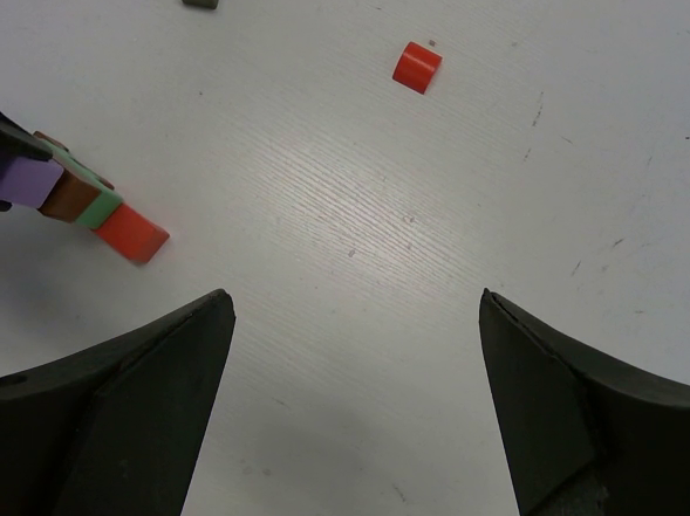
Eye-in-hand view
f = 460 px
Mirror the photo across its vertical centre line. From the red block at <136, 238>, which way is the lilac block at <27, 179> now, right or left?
right

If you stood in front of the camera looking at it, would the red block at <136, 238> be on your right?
yes

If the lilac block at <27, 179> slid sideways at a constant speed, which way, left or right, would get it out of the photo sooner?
left

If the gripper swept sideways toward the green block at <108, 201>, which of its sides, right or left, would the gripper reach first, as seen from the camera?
right

